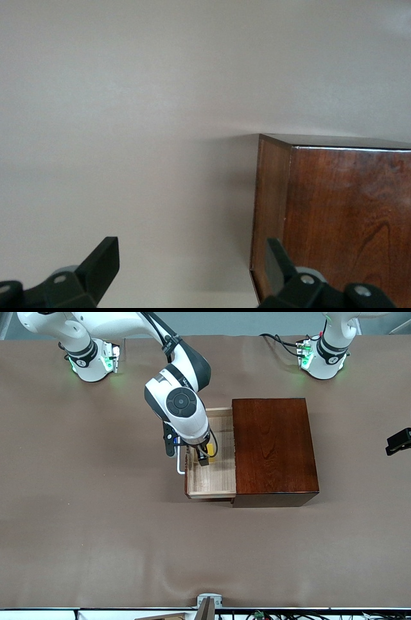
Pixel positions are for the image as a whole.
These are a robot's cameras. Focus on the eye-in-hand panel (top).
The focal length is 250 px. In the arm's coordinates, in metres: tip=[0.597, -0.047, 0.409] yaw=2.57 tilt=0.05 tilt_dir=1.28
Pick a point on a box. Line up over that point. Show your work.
Box: pixel (339, 218)
Going straight down, the gripper lands at: (200, 159)
Offset right in the picture ≈ 0.217 m
Offset up in the picture ≈ -0.065 m
Picture right, in the arm's axes = (cos(yaw), sin(yaw)) = (cos(2.57), sin(2.57)) = (-0.841, 0.541)
Picture up, in the arm's axes = (-sin(yaw), cos(yaw)) = (-0.541, -0.841)
Move = offset right × picture right + offset up × picture up = 0.217 × (-0.841, 0.541) + (-0.065) × (-0.541, -0.841) = (-0.147, 0.172) m
Target = tip + move = (0.597, -0.047) + (-0.147, 0.172) = (0.450, 0.125) m
Distance to move = √((-0.147)² + 0.172²) = 0.226 m
Lined up to begin with (within 0.02 m)? 0.226 ≥ 0.02, so no
